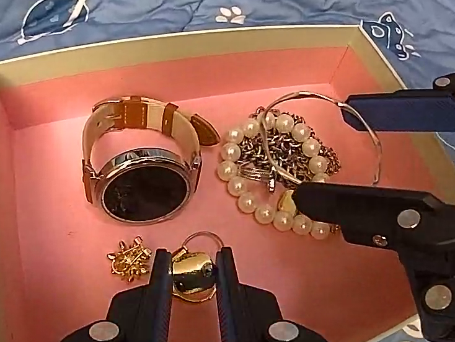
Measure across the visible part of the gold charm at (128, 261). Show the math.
Real size ≈ 1.8 cm
Opposite edges: (114, 275), (146, 247)
Size in the image = sqrt((146 - 114)^2 + (275 - 247)^2) = 43 px
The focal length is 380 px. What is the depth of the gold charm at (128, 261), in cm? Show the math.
Depth = focal length * real size / size in the image = 380 * 1.8 / 43 = 15.9 cm
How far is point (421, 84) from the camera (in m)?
0.245
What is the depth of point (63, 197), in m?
0.170
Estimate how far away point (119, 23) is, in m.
0.234
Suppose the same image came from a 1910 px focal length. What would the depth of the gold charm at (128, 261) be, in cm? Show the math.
Depth = focal length * real size / size in the image = 1910 * 1.8 / 43 = 80.0 cm
